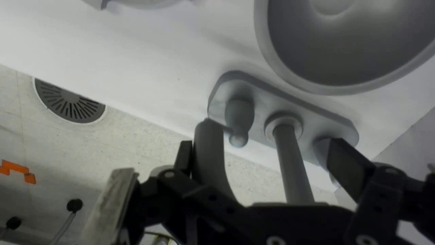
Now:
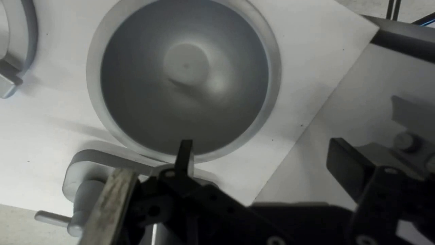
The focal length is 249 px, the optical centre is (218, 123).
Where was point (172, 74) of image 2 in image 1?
out of view
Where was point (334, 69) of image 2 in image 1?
out of view
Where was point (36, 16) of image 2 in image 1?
out of view
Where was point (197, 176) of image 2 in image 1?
[335, 110]
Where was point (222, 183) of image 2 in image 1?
[360, 122]
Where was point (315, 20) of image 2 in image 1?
out of view
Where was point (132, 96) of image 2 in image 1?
[292, 12]
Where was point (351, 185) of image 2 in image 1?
on the gripper
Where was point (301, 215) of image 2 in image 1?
on the gripper
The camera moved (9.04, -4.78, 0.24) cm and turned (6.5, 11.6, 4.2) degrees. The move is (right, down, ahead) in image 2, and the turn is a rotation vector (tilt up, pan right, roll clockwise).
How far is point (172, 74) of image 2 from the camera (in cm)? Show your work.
Match in image 1: out of view, so can't triangulate
Depth by eye: about 23.1 cm
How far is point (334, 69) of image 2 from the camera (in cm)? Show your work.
Match in image 1: out of view, so can't triangulate
Depth by eye: about 24.9 cm
